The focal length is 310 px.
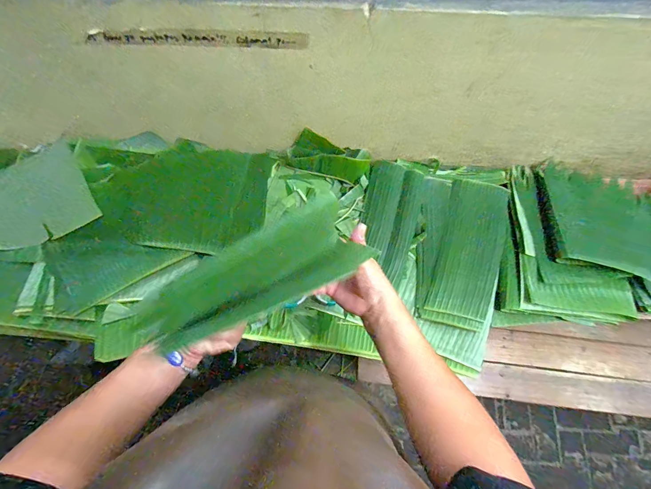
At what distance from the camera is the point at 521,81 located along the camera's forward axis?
49.3cm

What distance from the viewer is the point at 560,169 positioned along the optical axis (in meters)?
0.646

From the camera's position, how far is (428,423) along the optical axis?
1.135 ft

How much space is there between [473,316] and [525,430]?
1.030 metres

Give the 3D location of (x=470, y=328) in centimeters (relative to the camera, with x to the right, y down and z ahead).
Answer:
(26.0, 15.1, 55.6)

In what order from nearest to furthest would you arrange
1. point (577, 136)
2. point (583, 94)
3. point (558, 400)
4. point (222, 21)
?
1. point (222, 21)
2. point (583, 94)
3. point (577, 136)
4. point (558, 400)

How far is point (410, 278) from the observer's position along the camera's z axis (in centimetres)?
60.3

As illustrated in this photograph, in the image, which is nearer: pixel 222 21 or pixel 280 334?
pixel 222 21

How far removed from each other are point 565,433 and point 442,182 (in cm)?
121.4

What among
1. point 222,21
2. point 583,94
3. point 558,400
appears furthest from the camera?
point 558,400

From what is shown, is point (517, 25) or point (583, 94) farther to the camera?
point (583, 94)

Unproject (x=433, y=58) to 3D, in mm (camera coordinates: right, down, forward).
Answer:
(164, -282, 473)

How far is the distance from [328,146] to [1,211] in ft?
2.111

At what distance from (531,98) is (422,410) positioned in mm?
514

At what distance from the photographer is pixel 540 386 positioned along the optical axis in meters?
0.834

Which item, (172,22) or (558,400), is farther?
(558,400)

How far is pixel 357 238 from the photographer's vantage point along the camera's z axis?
38.6 centimetres

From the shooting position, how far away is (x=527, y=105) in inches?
20.91

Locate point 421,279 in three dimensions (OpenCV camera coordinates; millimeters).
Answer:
(186, 67, 600)

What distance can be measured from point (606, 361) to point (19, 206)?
146.2cm

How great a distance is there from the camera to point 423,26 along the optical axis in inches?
16.81

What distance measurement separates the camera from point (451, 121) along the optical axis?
57.8 centimetres

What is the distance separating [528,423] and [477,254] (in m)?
1.043
